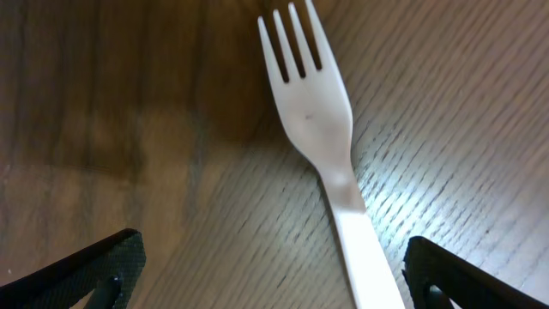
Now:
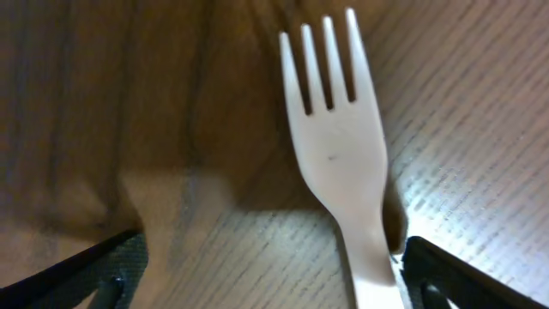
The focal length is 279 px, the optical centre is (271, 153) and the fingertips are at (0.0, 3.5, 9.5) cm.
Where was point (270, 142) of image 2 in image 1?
[259, 107]
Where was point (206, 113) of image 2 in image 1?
[207, 87]
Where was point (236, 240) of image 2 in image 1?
[237, 194]
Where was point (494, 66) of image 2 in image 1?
[430, 35]
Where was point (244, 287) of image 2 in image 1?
[247, 235]
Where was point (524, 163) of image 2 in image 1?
[466, 113]
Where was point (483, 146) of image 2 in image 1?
[431, 101]
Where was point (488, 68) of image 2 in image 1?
[425, 37]
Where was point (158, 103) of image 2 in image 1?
[169, 82]
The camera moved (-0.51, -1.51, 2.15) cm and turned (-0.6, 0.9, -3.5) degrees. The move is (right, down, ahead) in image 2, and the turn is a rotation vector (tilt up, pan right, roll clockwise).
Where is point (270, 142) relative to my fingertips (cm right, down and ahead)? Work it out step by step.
In image 1: (259, 107)
Lens distortion: small
With the camera's turn undone = (259, 107) rotated by (0.6, -0.9, 3.5) degrees = (258, 103)
Shift in y = 103 - 142 = -39 px
Pixels from centre = 103 - 153 = -50 px
Depth = (focal length * move down - pixels from centre * move ahead) / shift = (279 * (-1.51) - (-50) * 2.15) / (-39) = (-421.29 - (-107.5)) / (-39) = -313.79 / (-39) = 8.0 cm
Right of the camera = (x - centre x) * depth / focal length = (270 - 271) * 8.0 / 279 = 0.0 cm
Down from the camera = (y - centre y) * depth / focal length = (142 - 153) * 8.0 / 279 = -0.3 cm
From the fingertips = (right, down, depth) - fingertips = (0.0, -0.3, 8.0) - (0.0, 3.5, 9.5) = (0.0, -3.8, -1.5) cm
Would the fingertips close on that exact spot? no
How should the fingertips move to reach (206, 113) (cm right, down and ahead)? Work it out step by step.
In image 1: (207, 87)
Lens distortion: small
With the camera's turn undone = (207, 87) rotated by (0.6, -0.9, 3.5) degrees = (206, 80)
Shift in y = 80 - 113 = -33 px
Pixels from centre = 80 - 153 = -73 px
Depth = (focal length * move down - pixels from centre * move ahead) / shift = (279 * (-1.51) - (-73) * 2.15) / (-33) = (-421.29 - (-156.95)) / (-33) = -264.34 / (-33) = 8.0 cm
Right of the camera = (x - centre x) * depth / focal length = (206 - 271) * 8.0 / 279 = -1.9 cm
Down from the camera = (y - centre y) * depth / focal length = (113 - 153) * 8.0 / 279 = -1.1 cm
From the fingertips = (right, down, depth) - fingertips = (-1.9, -1.1, 8.0) - (0.0, 3.5, 9.5) = (-1.9, -4.6, -1.5) cm
Would the fingertips close on that exact spot? no
